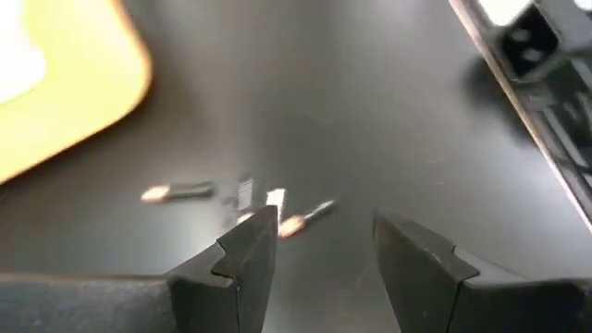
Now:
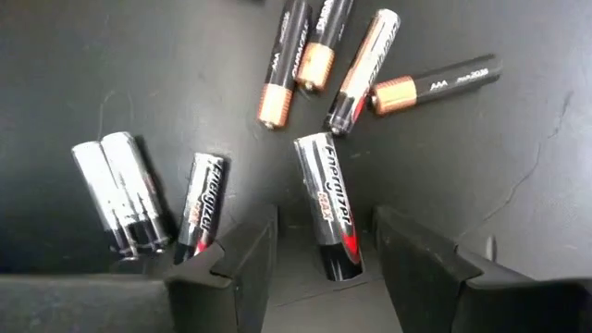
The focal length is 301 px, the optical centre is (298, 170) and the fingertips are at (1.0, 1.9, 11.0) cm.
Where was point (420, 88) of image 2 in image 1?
[300, 219]
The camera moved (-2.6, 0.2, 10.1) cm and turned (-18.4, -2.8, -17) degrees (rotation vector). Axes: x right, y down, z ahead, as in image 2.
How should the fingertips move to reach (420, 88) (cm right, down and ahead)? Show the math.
Match in image 1: (300, 219)
Lens distortion: small
With the camera's turn undone = (300, 219) rotated by (18.4, 2.8, 17) degrees = (315, 124)
Parallax in x = 315 - 420 = -105 px
Pixels from centre = 315 - 298 = 17 px
Depth = (focal length * move right - pixels from centre * move ahead) / parallax = (301 * (-2.6) - 17 * 10.1) / (-105) = (-782.6 - 171.7) / (-105) = -954.3 / (-105) = 9.1 cm
Right of the camera = (x - centre x) * depth / focal length = (420 - 298) * 9.1 / 301 = 3.7 cm
Down from the camera = (y - centre y) * depth / focal length = (88 - 170) * 9.1 / 301 = -2.5 cm
From the fingertips = (right, down, depth) - fingertips = (3.7, -2.5, 9.1) - (1.0, 1.9, 11.0) = (2.7, -4.4, -1.9) cm
If I closed now, would that point be between the fingertips? no
